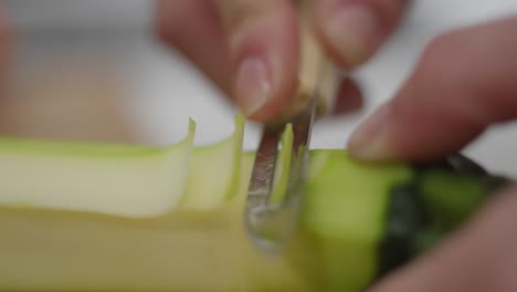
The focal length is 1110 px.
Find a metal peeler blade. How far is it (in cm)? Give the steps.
Position in the image: (262, 181)
Opposite edges: (260, 248), (322, 66)
Apparent size = √((322 − 260)² + (248 − 66)²) = 192 px
Actual size ≈ 5.0 cm
Distance = focal length × actual size ÷ apparent size = 1110 × 5.0 ÷ 192 = 28.9 cm
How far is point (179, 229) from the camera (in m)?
0.301
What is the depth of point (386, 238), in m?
0.282
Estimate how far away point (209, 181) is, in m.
0.300
